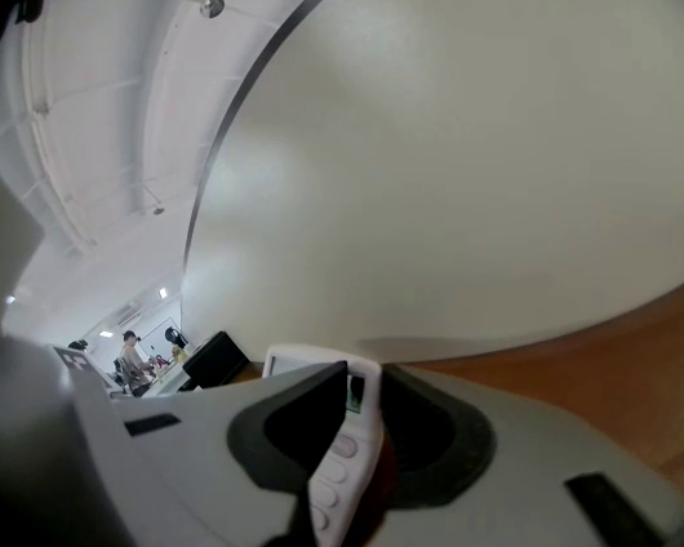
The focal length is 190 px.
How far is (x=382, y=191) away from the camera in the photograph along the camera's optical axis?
9.5 centimetres

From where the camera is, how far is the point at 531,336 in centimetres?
8.4

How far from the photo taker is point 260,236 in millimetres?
170

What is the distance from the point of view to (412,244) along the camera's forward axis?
10.1 cm

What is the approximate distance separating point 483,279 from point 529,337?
0.053 meters

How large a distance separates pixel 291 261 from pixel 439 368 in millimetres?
145

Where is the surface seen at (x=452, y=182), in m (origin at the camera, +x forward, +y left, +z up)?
(0.075, -0.050, 0.042)

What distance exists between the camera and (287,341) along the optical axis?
24.6 centimetres

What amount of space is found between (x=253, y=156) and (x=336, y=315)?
0.471 ft

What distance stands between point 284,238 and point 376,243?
3.09 inches

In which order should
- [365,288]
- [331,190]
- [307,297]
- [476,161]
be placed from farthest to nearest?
[307,297], [365,288], [331,190], [476,161]

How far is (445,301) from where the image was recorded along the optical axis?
10.5cm

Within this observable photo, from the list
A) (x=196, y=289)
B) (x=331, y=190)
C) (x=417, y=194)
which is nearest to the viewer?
(x=417, y=194)

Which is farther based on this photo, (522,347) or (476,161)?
(522,347)

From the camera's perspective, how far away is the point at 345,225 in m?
0.117

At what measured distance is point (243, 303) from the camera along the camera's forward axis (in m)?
0.268

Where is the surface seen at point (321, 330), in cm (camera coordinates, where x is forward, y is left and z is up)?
(18.9, 2.0, -5.6)

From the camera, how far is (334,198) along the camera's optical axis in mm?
112

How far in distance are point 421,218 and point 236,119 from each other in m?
0.161

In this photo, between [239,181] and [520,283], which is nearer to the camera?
[520,283]

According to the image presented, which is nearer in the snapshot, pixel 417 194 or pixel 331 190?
pixel 417 194

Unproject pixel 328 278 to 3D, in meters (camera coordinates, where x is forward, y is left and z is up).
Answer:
(0.148, 0.010, -0.003)

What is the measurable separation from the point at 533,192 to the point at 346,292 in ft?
0.419
